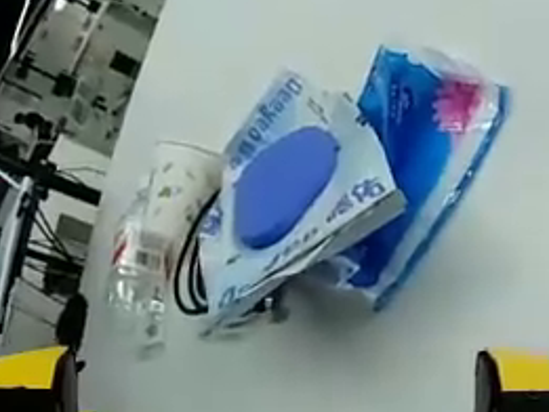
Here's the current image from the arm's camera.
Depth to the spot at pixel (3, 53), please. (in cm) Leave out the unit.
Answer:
450.8
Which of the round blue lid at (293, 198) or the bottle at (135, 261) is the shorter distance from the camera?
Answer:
round blue lid
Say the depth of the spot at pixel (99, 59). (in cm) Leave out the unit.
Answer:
451.7
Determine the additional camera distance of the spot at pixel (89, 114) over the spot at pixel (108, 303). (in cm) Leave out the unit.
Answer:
407.2
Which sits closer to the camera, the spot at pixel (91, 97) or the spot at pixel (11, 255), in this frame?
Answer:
spot at pixel (11, 255)
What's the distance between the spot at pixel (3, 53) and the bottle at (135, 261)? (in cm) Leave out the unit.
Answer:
554.8
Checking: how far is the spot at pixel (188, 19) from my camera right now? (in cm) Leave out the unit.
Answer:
75.7
